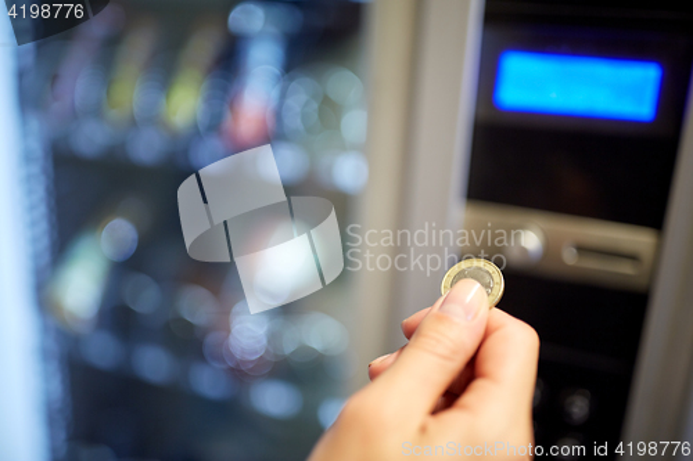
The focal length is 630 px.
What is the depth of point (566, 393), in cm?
33.7
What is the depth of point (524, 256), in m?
0.324
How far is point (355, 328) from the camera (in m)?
0.377
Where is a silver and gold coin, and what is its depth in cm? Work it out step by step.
Pixel: (477, 274)
Edge pixels: (448, 272), (505, 284)
Apparent size = sqrt((505 - 448)^2 + (284 - 272)^2) = 58 px
Real size: about 2.6 cm
Depth = focal length * real size / apparent size = 630 * 2.6 / 58 = 28.2 cm
